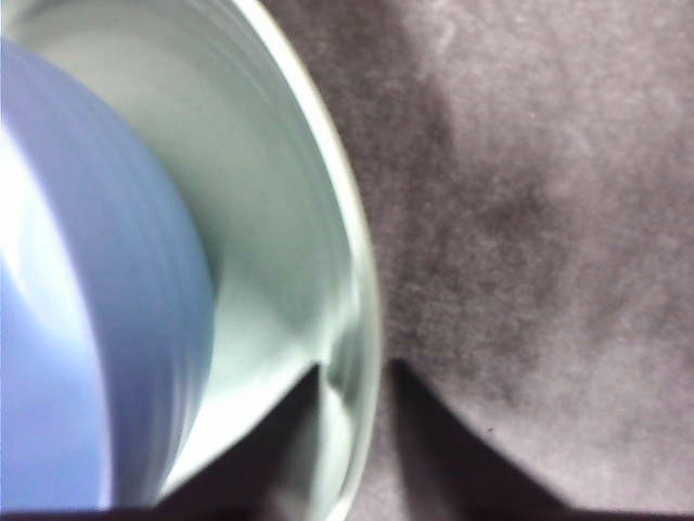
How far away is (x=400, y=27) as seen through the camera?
103 mm

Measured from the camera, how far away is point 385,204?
0.113 metres

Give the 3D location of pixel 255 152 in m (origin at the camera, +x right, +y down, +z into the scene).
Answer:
(-0.025, -0.027, 0.123)

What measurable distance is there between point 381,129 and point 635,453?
0.290 ft

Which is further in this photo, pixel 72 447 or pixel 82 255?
pixel 72 447

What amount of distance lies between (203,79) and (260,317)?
6.3 cm

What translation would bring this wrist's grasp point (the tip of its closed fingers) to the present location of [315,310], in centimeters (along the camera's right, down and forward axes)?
(-1.1, -1.6, 0.3)

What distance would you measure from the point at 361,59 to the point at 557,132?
4.4 cm

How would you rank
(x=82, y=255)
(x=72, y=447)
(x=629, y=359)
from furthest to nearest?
(x=72, y=447) → (x=629, y=359) → (x=82, y=255)

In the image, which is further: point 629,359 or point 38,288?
point 38,288

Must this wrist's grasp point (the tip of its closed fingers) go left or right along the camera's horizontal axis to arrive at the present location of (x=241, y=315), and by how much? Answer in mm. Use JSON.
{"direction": "left", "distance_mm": 33}

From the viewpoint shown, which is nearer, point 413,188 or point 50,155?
point 50,155

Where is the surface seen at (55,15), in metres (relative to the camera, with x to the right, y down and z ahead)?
(-0.086, -0.070, 0.140)

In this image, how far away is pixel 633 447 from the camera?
104mm

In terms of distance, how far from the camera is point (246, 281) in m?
0.133

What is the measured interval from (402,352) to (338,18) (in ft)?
0.256

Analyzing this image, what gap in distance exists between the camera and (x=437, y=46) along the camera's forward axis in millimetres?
101

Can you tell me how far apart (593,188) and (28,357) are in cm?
16.5

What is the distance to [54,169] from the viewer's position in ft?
0.253

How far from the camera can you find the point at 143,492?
0.098m

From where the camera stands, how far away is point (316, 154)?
11.5cm

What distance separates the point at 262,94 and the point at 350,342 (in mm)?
64

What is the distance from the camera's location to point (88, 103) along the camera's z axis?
0.330ft

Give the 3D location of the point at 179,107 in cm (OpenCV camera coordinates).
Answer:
(-4.6, -4.0, 12.9)

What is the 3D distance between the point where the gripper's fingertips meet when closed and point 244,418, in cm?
4.4

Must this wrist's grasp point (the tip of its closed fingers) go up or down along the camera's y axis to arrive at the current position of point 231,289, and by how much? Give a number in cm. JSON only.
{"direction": "up", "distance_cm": 2.1}

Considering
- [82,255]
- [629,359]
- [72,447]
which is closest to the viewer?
[82,255]
